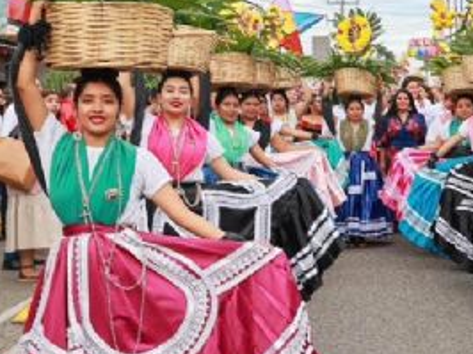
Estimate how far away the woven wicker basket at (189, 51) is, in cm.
747.7
